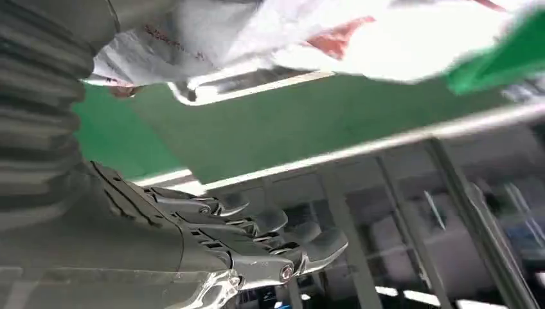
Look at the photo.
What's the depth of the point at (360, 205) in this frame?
The point at (360, 205) sits about 115.8 in away.
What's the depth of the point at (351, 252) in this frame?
The point at (351, 252) sits about 107.2 in away.
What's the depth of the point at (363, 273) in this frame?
The point at (363, 273) sits about 104.5 in away.
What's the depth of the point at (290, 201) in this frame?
The point at (290, 201) sits about 116.7 in away.
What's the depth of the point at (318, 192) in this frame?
The point at (318, 192) sits about 116.9 in away.
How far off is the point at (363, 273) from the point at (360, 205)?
Close to 26.3 in.
